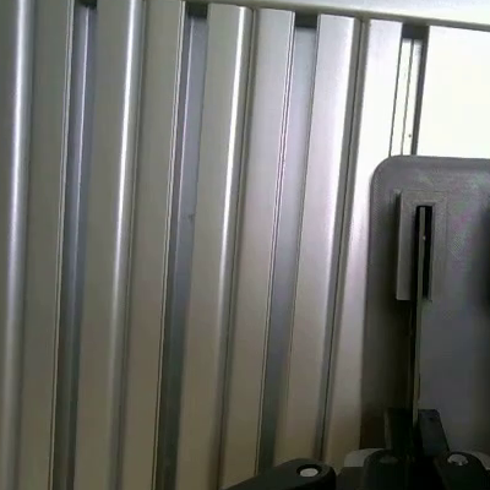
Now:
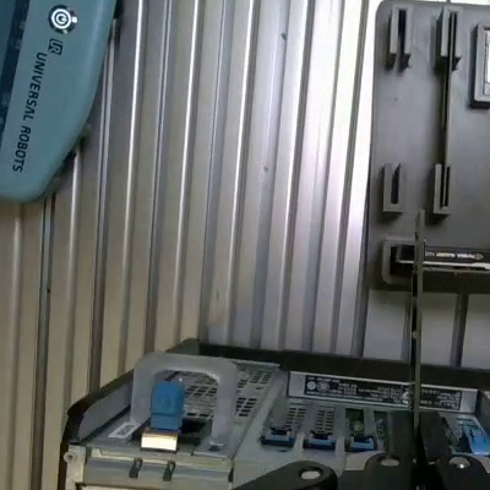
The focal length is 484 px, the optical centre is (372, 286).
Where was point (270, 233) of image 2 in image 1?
out of view
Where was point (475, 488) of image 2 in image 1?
on the gripper
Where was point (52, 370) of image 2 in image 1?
out of view
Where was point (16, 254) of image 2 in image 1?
out of view
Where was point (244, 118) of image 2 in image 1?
[115, 390]
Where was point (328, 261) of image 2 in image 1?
out of view
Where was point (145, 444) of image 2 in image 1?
out of view
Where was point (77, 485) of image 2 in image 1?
out of view
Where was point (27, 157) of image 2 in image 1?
out of view
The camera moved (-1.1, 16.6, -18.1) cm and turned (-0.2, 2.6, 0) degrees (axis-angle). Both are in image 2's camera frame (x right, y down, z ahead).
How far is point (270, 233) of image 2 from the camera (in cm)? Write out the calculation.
Match in image 1: out of view, so can't triangulate
Estimated depth ≈ 36.6 cm
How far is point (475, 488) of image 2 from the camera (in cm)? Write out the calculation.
Match in image 1: it moves with the camera, so can't triangulate
Estimated depth ≈ 9.5 cm
